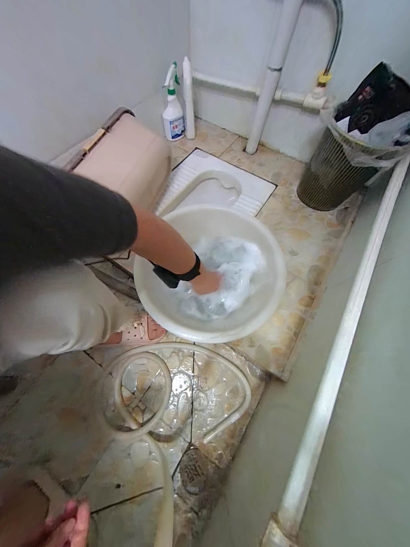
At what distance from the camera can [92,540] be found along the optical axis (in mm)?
406

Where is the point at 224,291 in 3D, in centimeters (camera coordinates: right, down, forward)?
(5.6, 5.1, 49.4)

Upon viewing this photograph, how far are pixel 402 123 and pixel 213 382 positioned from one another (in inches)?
35.43

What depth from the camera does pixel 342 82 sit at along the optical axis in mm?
621

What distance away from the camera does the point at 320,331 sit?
1.606 ft

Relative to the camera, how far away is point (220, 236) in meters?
0.534

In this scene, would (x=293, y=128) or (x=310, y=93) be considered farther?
(x=293, y=128)

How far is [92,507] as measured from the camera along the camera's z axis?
430mm

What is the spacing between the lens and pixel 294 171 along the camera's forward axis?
29.57 inches

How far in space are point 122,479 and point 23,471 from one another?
259 mm

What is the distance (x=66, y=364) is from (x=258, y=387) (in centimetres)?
61.6

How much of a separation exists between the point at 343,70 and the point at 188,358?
1110 millimetres

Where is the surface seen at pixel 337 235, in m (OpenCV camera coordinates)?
(0.484, -0.141, 0.631)

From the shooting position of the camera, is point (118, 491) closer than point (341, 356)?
No

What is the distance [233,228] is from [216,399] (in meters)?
0.525

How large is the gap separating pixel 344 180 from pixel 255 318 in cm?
57.2

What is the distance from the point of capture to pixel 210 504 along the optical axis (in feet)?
1.447

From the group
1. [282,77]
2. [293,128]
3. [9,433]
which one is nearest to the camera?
[9,433]

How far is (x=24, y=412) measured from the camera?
50.6 centimetres

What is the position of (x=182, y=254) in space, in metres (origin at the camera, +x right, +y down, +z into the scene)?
(-0.041, -0.034, 0.316)

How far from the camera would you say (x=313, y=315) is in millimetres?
513

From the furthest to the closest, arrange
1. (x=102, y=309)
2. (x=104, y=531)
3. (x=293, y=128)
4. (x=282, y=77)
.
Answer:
(x=293, y=128) → (x=282, y=77) → (x=104, y=531) → (x=102, y=309)
